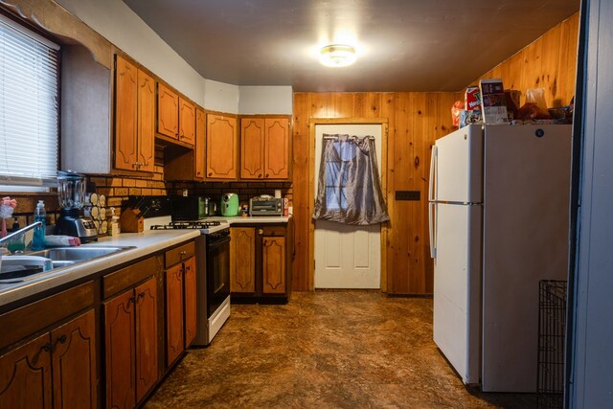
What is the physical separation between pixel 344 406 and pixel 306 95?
344 centimetres

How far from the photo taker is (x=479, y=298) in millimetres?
2213

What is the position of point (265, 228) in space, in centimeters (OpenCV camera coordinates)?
(-43, 25, 389)

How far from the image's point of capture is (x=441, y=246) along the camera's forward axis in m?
2.68

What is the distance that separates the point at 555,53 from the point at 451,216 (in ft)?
4.72

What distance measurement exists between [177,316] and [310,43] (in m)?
2.28

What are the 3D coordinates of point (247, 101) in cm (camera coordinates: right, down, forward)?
(-67, -118, 422)

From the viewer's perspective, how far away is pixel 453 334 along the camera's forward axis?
2439 millimetres

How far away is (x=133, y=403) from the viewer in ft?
5.98

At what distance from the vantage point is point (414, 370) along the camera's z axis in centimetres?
251

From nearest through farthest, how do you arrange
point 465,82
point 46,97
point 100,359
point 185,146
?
point 100,359 → point 46,97 → point 185,146 → point 465,82

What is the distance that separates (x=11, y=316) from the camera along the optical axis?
3.55 feet

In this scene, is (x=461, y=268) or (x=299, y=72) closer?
(x=461, y=268)

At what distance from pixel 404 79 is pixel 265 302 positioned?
281 centimetres

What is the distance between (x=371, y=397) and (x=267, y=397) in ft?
1.99

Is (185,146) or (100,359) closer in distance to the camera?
(100,359)

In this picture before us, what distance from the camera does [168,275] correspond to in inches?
88.5

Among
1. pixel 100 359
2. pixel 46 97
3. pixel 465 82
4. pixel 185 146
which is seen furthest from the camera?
pixel 465 82

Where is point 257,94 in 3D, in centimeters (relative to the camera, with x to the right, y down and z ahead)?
(-56, -125, 421)

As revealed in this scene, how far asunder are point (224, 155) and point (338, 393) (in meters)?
2.67

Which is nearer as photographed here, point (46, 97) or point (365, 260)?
point (46, 97)

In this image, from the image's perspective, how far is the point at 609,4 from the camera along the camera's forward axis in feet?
2.70

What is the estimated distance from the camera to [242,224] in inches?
153
